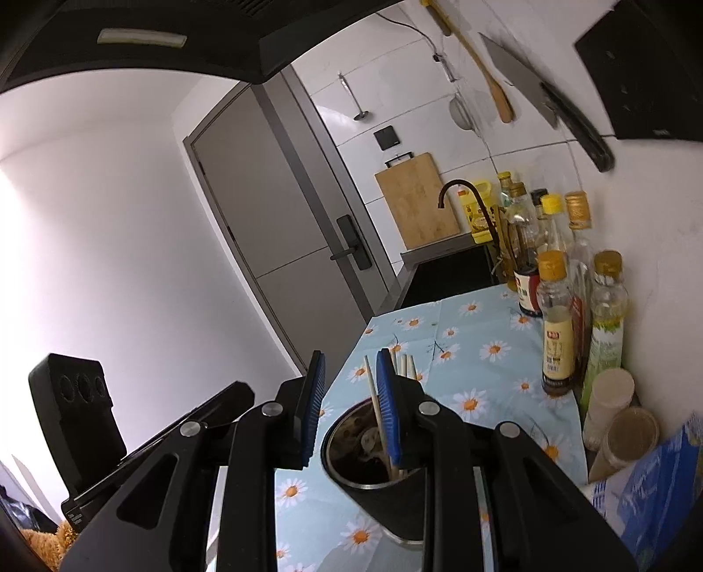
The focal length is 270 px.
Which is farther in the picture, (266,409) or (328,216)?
(328,216)

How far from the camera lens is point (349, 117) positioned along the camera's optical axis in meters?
1.011

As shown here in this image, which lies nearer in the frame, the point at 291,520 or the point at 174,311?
the point at 291,520

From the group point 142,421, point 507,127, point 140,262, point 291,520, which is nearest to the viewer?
point 291,520

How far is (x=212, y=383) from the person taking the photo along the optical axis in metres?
1.332

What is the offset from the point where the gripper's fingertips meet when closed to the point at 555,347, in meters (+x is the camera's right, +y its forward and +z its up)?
(0.252, 0.124, -0.032)

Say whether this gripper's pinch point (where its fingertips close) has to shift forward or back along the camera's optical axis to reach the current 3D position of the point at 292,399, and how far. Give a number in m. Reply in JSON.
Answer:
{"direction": "back", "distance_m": 0.041}

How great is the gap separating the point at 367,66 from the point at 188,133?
123.1cm

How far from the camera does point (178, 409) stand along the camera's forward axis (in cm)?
110.9

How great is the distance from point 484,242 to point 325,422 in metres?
0.888

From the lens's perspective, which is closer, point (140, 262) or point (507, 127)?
point (507, 127)

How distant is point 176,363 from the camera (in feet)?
3.887

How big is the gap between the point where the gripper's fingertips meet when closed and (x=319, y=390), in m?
0.030

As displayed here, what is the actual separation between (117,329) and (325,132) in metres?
1.374

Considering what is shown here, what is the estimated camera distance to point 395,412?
8.0cm

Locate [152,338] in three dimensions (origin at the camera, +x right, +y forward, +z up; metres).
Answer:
(-1.004, 1.099, -0.236)

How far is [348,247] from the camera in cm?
132.3

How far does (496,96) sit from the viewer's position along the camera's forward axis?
14.56 inches

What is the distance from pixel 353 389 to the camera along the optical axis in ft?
1.747

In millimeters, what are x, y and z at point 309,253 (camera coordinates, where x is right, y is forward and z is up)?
(-206, 1429, 205)

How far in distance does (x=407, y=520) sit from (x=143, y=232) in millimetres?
1625

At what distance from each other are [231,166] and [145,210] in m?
0.577

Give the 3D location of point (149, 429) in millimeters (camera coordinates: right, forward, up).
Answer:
(-985, 928, -680)

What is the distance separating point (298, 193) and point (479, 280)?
96.5 centimetres

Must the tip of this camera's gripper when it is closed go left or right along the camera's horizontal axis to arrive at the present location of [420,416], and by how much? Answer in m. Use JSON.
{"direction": "right", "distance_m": 0.022}

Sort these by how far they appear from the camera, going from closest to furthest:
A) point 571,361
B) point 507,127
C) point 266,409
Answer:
point 266,409 → point 571,361 → point 507,127

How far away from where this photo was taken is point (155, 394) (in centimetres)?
102.8
